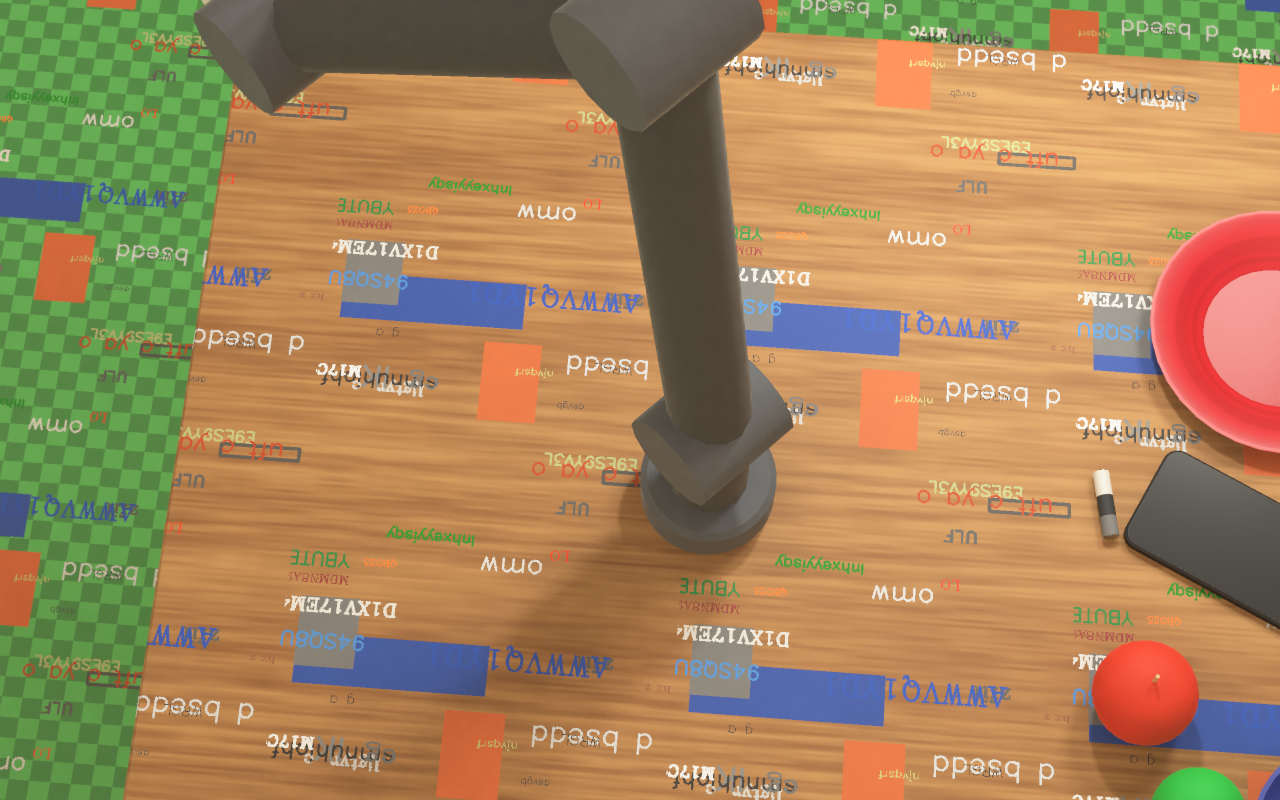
Question: What depth does the camera see the battery seen at (1106, 504) at? No need to be exact.
Answer: Its depth is about 1.6 metres.

Question: does the point at (1278, 535) sit further than 3.5 metres away from the lens
Answer: no

Question: For this image, determine the depth of the point at (1117, 657). No need to be exact.
Answer: The camera is 1.5 metres from the point at (1117, 657).

Question: How far into the scene is the point at (288, 211), counting from the camera? No need to be exact.
Answer: It's roughly 1.6 metres from the lens.

Question: I need to know if the point at (807, 109) is closer than 1 metre to the camera.
Answer: no

Question: How far back from the lens is the point at (750, 265)? No need to be exact.
Answer: It's about 1.6 metres away.

